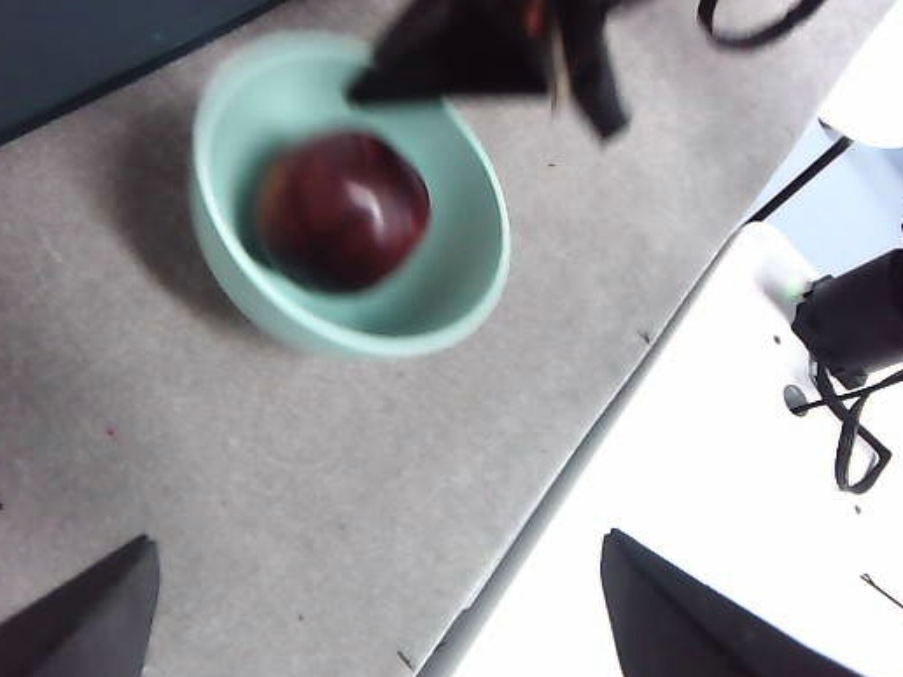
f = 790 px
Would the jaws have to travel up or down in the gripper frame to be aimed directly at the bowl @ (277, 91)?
up
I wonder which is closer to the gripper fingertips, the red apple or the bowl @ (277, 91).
the red apple
